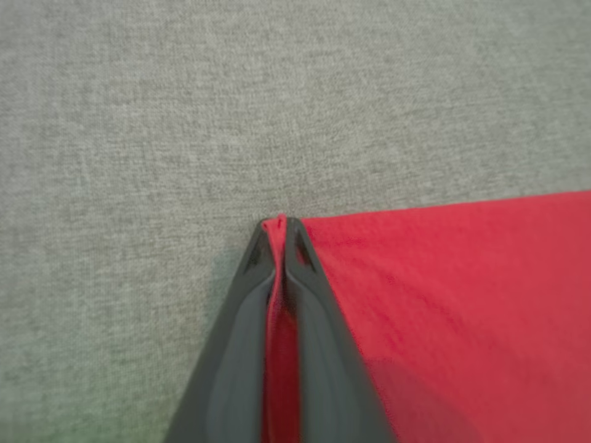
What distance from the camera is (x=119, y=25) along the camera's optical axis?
91mm

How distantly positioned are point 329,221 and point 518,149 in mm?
71

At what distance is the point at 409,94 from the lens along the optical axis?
10.3cm

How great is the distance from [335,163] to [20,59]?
105 millimetres

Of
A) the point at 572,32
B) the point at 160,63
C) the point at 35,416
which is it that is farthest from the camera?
the point at 572,32

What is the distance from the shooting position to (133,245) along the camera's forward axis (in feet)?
0.256

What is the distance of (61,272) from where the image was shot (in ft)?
0.241

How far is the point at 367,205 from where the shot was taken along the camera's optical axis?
93 mm

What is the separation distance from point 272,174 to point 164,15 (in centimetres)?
6.8

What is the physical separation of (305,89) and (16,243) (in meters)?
0.095

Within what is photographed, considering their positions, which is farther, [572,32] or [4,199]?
[572,32]

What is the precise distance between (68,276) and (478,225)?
121mm

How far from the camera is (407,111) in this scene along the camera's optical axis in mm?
102

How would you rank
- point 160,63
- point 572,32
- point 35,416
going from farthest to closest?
point 572,32, point 160,63, point 35,416

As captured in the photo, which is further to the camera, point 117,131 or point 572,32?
point 572,32

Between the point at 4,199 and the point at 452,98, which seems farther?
the point at 452,98

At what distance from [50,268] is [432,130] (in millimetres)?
121

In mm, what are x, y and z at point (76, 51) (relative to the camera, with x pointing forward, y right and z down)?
(86, -70, -55)

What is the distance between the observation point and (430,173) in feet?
0.322

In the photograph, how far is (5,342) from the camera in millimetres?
68

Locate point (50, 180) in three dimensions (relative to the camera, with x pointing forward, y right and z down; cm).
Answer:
(7.7, -6.9, -1.2)

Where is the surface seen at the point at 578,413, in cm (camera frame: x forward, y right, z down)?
(9.2, 8.3, 5.6)

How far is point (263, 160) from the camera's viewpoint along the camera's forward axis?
89 millimetres
